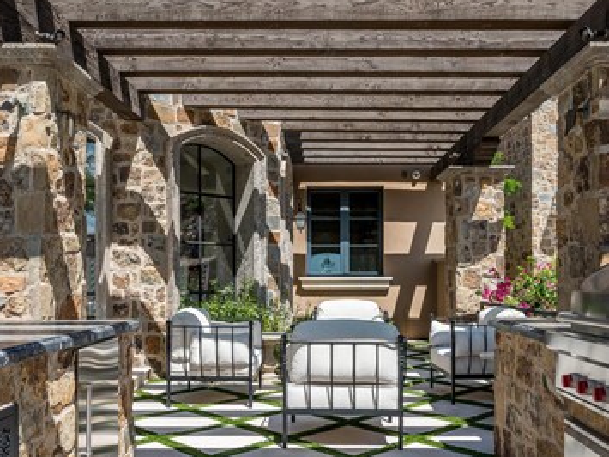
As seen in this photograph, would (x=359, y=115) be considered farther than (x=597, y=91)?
Yes

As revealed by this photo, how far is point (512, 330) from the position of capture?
290 cm

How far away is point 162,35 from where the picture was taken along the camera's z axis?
4.01 m

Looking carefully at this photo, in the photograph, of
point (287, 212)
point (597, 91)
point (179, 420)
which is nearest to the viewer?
point (597, 91)

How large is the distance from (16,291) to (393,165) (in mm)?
7044

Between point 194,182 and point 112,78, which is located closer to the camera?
point 112,78

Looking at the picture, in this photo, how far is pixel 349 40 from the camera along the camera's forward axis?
393 centimetres

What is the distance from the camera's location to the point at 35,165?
10.6 feet

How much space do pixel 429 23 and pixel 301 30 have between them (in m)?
0.82

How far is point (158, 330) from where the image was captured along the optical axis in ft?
18.4

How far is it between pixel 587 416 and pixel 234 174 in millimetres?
5098

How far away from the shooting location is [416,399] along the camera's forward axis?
4858mm

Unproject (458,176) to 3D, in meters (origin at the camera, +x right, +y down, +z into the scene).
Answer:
(1.97, -0.65, 7.25)

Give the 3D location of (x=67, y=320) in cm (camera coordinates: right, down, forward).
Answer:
(-134, 53, 323)

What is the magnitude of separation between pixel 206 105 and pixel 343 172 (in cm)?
442

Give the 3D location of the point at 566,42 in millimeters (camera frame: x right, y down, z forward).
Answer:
(1623, -1141, 3565)

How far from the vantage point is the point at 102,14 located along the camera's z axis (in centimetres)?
358

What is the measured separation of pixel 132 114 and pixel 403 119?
2628mm

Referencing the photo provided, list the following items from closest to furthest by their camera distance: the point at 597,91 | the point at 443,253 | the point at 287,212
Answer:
the point at 597,91 < the point at 287,212 < the point at 443,253

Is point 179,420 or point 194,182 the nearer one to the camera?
point 179,420

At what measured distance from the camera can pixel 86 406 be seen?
2.70 m

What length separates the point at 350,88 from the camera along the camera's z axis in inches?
193

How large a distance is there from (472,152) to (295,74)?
2846 millimetres
